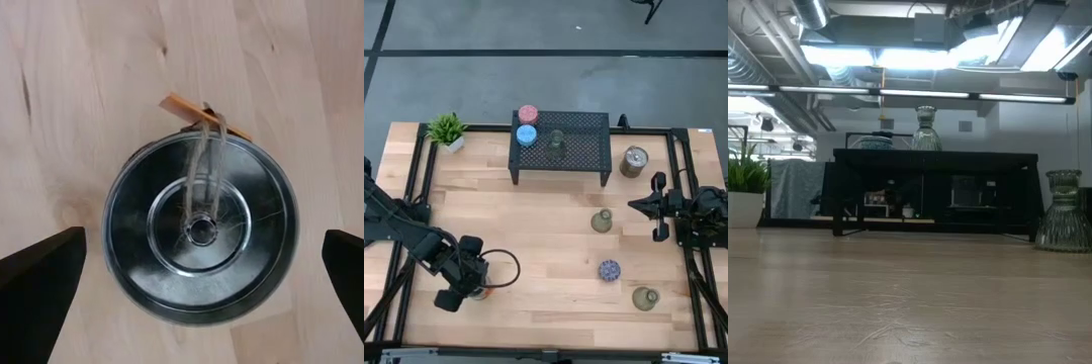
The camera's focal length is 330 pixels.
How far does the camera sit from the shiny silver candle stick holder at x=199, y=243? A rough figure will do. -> about 0.13 metres
